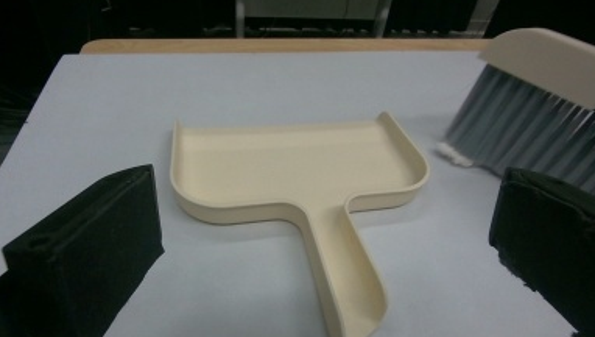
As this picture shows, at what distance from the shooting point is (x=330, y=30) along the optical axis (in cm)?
204.4

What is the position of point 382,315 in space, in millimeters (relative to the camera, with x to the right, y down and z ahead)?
(41, 72, 165)

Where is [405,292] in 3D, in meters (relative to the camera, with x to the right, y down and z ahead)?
(0.058, 0.066, 0.181)

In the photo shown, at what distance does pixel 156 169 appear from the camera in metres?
0.235

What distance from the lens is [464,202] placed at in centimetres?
24.0

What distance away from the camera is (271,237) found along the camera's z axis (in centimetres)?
20.0

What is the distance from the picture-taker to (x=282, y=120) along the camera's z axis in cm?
29.4

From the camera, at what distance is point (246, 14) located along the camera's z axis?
1.650m

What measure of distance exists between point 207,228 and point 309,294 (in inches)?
2.79

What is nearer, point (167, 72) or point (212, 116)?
point (212, 116)

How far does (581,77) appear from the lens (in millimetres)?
206

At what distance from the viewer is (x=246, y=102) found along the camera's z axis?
312 millimetres

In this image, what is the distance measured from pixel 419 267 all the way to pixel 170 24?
6.099 ft

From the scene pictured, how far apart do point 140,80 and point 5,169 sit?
5.55 inches

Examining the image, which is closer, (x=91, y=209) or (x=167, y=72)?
(x=91, y=209)

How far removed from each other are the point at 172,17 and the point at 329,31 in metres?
0.908

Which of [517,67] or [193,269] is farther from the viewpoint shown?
[517,67]

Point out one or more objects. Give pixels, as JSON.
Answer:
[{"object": "dustpan handle", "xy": [337, 275]}]
